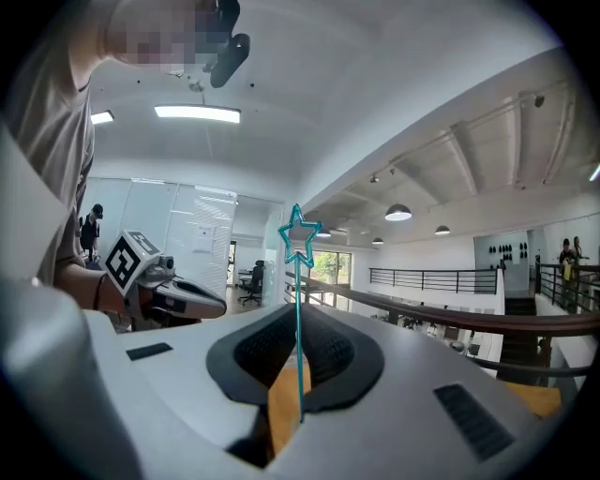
Guess how far the surface at (303, 145) is from the lens. (in meters) Just the number.
=> 2.6
Give me the range from the camera to the surface at (253, 171). (in meters) Just the number.
=> 2.5
If you measured straight from the surface at (253, 171) to the surface at (303, 145) with a ruler, what would you get (meters)? Just the number.
=> 1.1
How far is the surface at (373, 186) from me, looking through this camera (meters)? Just the number.
=> 3.8
Which is nearer in depth, the surface at (377, 258) or the surface at (300, 159)?
=> surface at (300, 159)
Please tell me the depth of the surface at (344, 129) as seen from the camera. (in meters) Just the number.
=> 1.4
What's the camera's distance to the surface at (408, 257) (meters)? Just the number.
=> 5.3
In three-dimensional space, how far apart are the surface at (408, 257) and the surface at (300, 159) (meters)? Just the number.
=> 5.9
